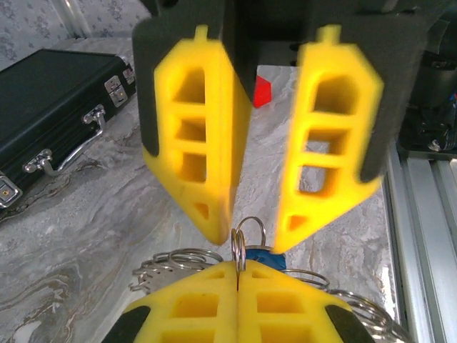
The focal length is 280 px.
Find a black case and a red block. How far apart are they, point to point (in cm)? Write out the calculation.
Black case: pixel (58, 93), depth ~ 36.5 cm
Red block: pixel (262, 92), depth ~ 39.5 cm
Gap across the image ~ 27.1 cm
Depth gap = 39.5 - 36.5 = 3.0 cm
Straight-line distance = sqrt(gap across the image**2 + depth gap**2) = sqrt(27.1**2 + 3.0**2) = 27.3 cm
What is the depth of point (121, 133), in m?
0.401
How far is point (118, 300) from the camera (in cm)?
24.2
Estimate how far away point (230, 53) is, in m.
0.080
